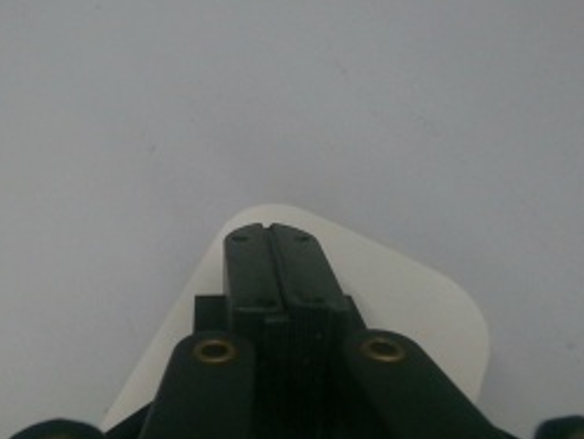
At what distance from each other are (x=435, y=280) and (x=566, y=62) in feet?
0.464

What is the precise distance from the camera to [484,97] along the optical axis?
0.206 m

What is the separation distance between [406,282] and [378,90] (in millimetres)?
98

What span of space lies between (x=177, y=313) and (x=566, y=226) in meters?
0.141

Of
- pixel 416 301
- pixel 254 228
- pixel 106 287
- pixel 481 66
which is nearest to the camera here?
pixel 254 228

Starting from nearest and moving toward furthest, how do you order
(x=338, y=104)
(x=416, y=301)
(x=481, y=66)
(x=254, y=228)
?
1. (x=254, y=228)
2. (x=416, y=301)
3. (x=338, y=104)
4. (x=481, y=66)

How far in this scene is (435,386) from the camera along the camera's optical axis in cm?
6.5

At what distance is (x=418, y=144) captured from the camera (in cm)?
19.0

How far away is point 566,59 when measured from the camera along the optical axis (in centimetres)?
22.2

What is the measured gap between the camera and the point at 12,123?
0.168 metres

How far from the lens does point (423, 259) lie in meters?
0.167

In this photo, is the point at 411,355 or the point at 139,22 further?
the point at 139,22

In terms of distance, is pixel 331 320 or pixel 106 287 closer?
pixel 331 320

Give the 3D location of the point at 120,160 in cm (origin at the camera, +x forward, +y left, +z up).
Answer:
(16.8, 5.8, 2.0)

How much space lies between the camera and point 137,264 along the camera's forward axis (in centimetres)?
15.0

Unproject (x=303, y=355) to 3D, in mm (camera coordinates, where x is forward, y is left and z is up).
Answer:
(75, -1, -20)

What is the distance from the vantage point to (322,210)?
0.170m

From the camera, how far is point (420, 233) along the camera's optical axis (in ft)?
0.564

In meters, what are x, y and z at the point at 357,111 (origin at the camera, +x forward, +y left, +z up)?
(0.193, -0.023, 0.039)

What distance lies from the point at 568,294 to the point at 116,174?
0.147 m

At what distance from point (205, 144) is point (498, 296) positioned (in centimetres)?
10.5

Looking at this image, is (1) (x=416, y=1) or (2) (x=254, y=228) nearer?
(2) (x=254, y=228)

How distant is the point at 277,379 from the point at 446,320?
6.0 cm
